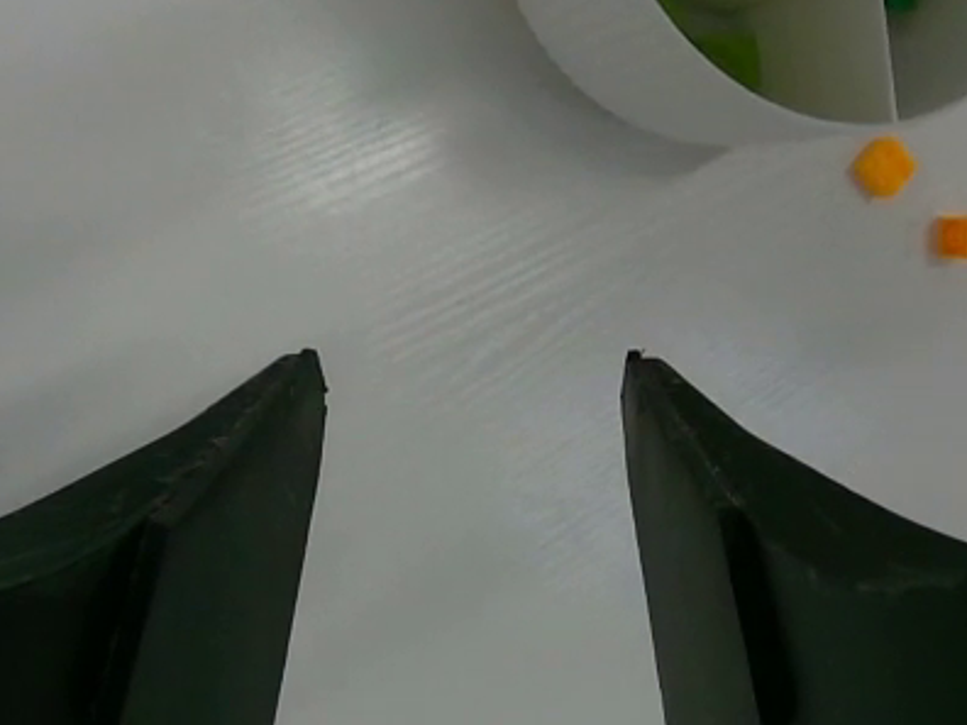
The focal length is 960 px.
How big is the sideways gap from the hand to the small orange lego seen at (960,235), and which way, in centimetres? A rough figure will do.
18 cm right.
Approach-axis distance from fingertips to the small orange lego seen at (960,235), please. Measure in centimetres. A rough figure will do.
15 cm.
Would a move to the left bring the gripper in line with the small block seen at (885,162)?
No.
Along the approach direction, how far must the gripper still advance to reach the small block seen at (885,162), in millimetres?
167 mm.
